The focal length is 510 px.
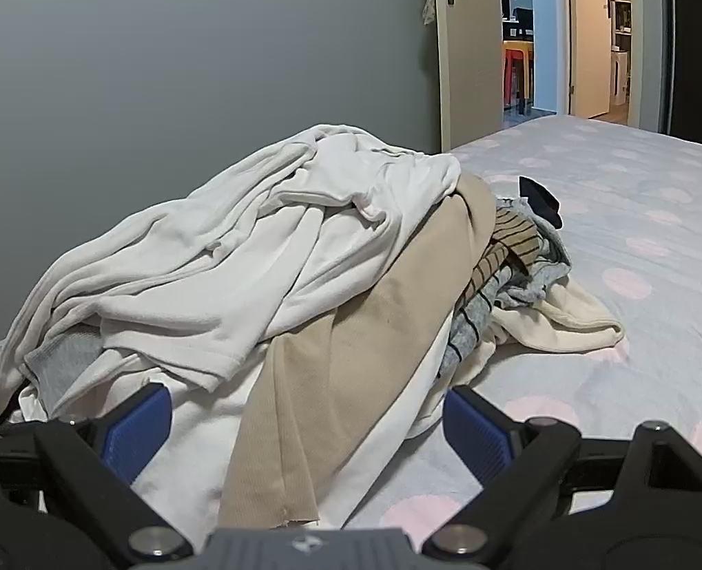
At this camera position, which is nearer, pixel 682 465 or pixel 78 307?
pixel 682 465

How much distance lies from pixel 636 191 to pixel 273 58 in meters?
1.064

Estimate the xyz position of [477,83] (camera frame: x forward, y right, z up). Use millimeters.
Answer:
(1890, 498, 778)

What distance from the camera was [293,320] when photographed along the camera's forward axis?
1.090 ft

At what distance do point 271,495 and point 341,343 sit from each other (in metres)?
0.117

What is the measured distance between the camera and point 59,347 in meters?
0.346

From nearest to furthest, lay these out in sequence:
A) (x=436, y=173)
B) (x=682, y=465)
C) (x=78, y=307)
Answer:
(x=682, y=465) → (x=78, y=307) → (x=436, y=173)

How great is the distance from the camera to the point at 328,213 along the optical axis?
1.363 feet

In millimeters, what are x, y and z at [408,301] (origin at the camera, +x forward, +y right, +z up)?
(365, 40, -12)

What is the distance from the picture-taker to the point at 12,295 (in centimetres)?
115.0

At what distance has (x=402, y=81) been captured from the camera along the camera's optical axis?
177.2cm

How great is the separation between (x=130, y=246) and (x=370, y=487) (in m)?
0.264

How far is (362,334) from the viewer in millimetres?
353

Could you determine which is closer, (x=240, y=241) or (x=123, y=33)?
(x=240, y=241)

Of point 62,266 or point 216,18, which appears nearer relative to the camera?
point 62,266

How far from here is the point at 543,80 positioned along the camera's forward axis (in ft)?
9.179

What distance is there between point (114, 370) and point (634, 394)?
412 millimetres

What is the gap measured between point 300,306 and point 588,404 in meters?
0.258

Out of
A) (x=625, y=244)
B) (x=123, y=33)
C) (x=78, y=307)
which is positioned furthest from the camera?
(x=123, y=33)

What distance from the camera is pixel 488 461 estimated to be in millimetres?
103

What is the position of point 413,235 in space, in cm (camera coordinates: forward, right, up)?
(41.8, 5.0, 3.9)

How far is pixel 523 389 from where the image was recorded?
422 millimetres

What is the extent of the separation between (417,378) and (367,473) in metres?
0.071
